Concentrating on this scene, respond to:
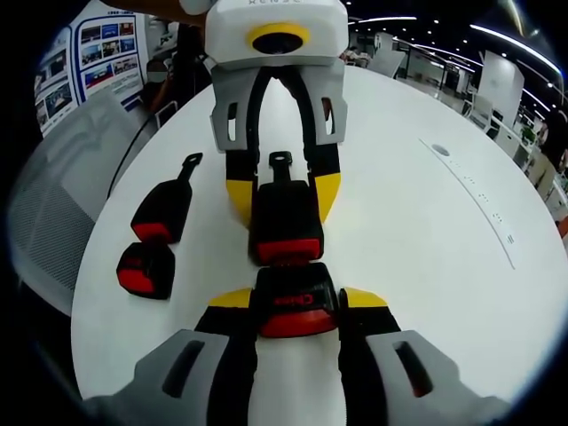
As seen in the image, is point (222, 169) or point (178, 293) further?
point (222, 169)

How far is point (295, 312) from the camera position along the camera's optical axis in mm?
95

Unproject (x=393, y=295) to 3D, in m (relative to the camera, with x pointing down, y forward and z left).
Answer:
(0.068, 0.120, -0.081)

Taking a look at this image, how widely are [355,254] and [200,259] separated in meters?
0.132

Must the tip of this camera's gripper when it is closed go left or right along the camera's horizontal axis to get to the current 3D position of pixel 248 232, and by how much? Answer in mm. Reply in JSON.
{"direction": "left", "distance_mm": 42}

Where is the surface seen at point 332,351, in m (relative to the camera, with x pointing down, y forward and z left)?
(0.096, 0.097, -0.028)

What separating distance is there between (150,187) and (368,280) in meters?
0.287

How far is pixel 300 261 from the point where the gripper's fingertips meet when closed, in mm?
25

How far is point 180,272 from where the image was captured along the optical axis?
13.5 centimetres

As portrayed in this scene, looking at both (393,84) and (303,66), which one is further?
(393,84)

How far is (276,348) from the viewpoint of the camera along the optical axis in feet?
0.327

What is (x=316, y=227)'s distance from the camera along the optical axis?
12.9 centimetres

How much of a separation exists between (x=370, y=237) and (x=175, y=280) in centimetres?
17.6

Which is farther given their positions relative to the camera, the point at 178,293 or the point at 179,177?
the point at 179,177

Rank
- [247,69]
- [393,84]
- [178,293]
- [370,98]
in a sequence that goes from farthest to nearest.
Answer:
[393,84]
[370,98]
[178,293]
[247,69]

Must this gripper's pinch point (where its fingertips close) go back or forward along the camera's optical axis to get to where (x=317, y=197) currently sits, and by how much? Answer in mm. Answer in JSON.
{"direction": "forward", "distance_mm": 24}

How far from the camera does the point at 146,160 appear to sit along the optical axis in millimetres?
268

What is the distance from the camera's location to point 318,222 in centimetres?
13.3

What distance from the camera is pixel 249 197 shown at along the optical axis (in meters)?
0.146

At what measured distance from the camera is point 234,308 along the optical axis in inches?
3.17

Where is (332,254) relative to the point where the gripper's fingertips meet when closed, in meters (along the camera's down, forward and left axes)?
(-0.024, 0.022, -0.030)

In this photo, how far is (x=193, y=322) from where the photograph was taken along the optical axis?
0.355 ft

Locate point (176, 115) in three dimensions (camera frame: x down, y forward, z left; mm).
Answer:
(-272, 428, 336)

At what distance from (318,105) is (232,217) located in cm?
12.5

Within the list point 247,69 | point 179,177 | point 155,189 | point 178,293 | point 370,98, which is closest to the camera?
point 247,69

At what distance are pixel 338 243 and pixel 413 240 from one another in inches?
3.02

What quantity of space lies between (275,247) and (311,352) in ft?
0.259
